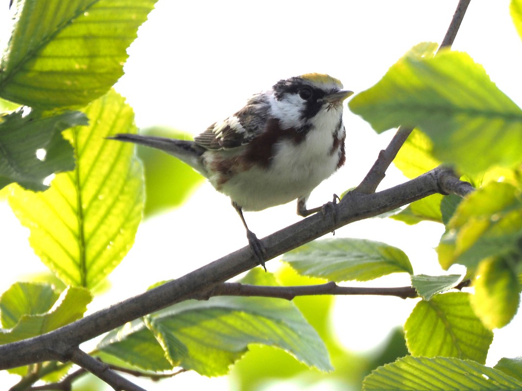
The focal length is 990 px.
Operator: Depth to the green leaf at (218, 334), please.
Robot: about 37.0 cm
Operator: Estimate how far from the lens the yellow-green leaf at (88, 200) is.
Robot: about 37.0 cm
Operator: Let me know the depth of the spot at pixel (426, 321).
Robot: about 33.8 cm
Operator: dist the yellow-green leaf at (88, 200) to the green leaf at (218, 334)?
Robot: about 7.0 cm
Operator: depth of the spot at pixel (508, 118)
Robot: about 21.3 cm
